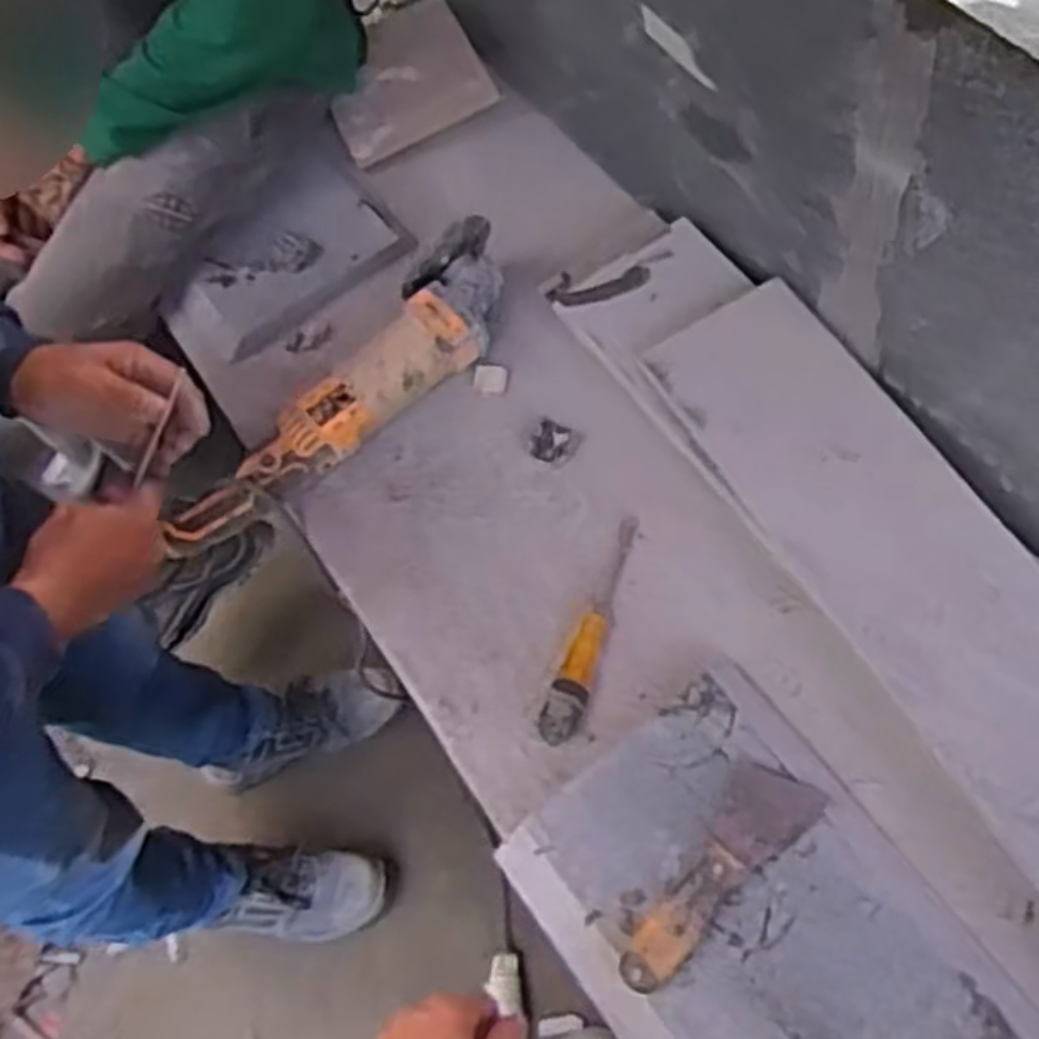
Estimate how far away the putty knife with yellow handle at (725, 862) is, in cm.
68.6
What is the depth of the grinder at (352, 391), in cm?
89.5
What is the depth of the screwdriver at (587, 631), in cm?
80.2
